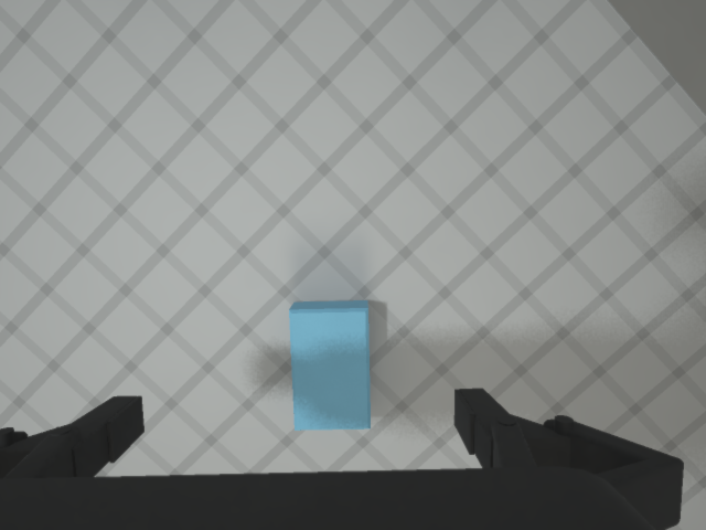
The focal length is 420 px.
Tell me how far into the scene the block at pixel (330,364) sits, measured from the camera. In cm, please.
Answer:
roughly 20.0 cm
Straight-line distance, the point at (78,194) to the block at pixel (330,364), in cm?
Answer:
roughly 14.9 cm
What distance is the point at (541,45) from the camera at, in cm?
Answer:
roughly 19.8 cm
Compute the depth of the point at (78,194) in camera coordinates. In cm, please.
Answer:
roughly 21.0 cm
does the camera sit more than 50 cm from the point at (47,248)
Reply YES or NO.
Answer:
NO
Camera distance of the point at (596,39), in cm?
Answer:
roughly 19.7 cm
